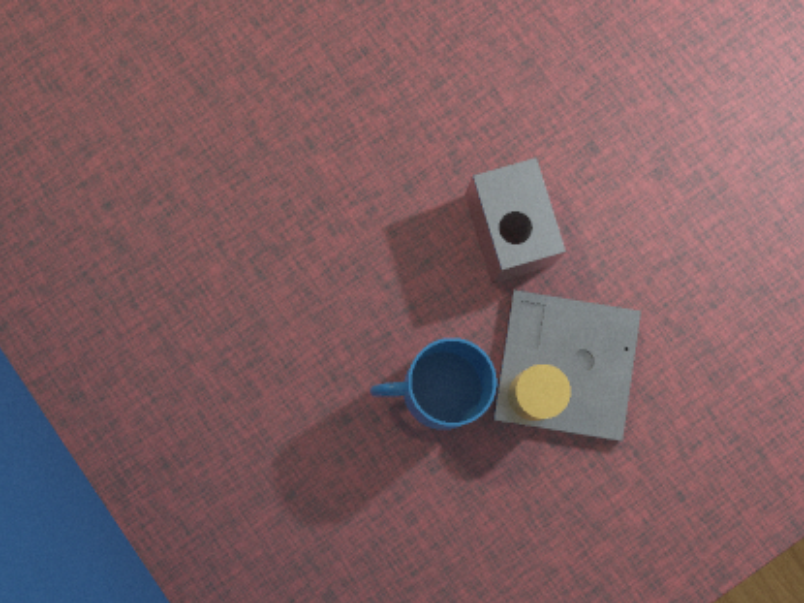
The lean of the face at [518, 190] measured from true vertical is 90 deg.
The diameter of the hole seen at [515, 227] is 1.3 in.
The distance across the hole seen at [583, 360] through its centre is 0.9 in.
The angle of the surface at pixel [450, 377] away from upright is 90 deg.
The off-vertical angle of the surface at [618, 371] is 90 deg.
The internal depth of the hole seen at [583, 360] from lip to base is 0.3 in.
